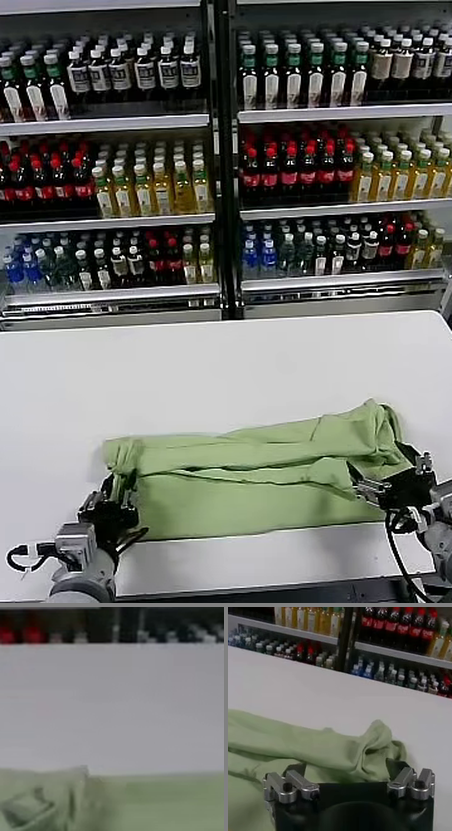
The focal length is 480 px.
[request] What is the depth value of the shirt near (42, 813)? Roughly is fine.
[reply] 0.26 meters
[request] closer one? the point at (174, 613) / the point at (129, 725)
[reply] the point at (129, 725)
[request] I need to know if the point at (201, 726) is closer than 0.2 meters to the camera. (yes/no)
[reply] no
